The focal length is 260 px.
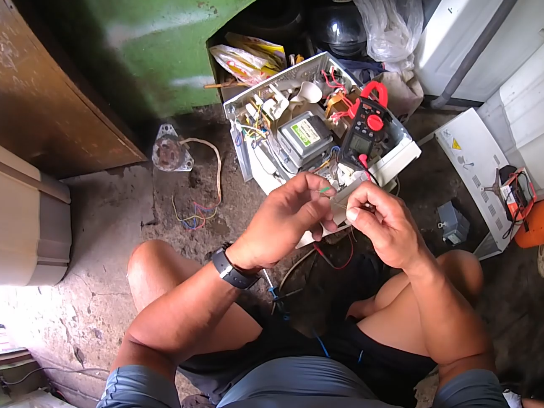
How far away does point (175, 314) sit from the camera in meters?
0.310

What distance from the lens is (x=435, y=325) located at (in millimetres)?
295

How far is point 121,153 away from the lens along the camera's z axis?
0.781 m

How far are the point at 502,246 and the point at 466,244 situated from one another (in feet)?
0.819

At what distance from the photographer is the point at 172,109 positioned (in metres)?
0.784

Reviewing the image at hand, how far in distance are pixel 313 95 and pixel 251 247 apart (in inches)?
13.36

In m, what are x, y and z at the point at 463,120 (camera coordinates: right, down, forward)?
(0.642, -0.275, 0.659)

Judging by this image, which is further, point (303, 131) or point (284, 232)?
point (303, 131)

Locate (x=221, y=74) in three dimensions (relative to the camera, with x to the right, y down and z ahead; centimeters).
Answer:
(-16.3, -39.1, 71.1)

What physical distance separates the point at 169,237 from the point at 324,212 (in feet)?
2.210

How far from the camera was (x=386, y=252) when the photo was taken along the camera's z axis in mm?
277

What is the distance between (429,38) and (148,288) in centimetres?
98.2

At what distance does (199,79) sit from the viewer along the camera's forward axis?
0.660 metres

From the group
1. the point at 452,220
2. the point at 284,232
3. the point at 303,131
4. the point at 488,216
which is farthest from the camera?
the point at 452,220

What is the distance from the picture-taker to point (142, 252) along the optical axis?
39.8 centimetres

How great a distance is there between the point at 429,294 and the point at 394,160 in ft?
0.754

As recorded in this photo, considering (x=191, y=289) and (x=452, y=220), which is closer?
(x=191, y=289)

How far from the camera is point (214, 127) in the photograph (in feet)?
2.925

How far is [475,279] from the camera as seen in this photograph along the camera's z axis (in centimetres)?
32.6

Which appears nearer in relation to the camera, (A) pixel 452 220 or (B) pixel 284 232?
(B) pixel 284 232

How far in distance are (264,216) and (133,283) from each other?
0.946ft

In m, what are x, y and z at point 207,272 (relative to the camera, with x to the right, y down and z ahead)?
(-0.082, 0.087, 0.313)

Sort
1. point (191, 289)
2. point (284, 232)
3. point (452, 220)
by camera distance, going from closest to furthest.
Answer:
point (284, 232) → point (191, 289) → point (452, 220)
